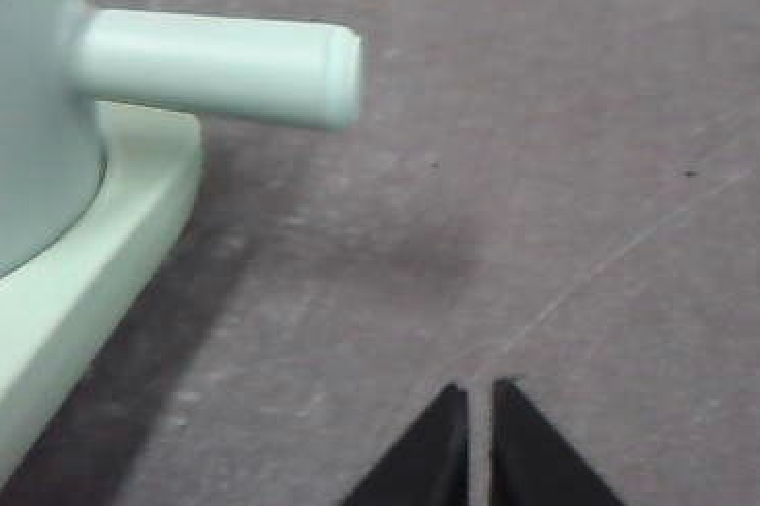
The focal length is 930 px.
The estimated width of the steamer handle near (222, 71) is three centimetres.
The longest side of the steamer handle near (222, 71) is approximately eight centimetres.
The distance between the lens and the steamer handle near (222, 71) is twenty-six centimetres.
